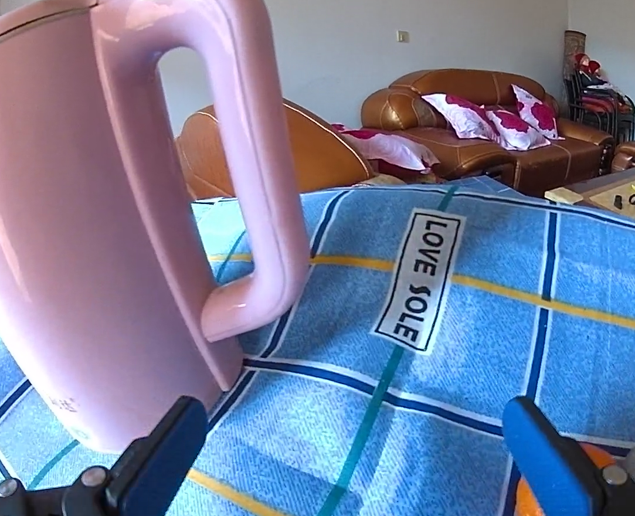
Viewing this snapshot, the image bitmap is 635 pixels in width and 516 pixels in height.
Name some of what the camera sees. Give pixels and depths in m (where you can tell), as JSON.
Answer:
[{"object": "pink kettle", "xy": [87, 213], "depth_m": 0.116}, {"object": "orange", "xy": [533, 511]}]

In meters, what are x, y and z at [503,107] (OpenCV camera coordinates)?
(1.377, -1.194, 2.306)

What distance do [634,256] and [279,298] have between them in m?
0.227

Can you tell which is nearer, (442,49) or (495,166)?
(495,166)

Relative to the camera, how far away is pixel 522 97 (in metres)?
2.319

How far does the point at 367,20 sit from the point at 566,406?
8.249 feet

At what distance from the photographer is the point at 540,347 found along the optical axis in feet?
0.541

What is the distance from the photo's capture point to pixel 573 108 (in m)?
2.767

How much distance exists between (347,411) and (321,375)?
0.026 metres

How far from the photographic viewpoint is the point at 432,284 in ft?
0.681

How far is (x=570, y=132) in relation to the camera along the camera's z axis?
2.387m

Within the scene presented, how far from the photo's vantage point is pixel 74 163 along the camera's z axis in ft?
0.348

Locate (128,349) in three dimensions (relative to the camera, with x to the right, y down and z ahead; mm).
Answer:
(-86, 38, 142)

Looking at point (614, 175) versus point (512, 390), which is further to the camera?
point (614, 175)

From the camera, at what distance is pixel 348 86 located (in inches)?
85.52

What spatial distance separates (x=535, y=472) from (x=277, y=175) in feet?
0.419

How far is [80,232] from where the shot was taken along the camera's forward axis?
11.5 centimetres

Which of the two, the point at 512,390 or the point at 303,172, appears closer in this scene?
the point at 512,390
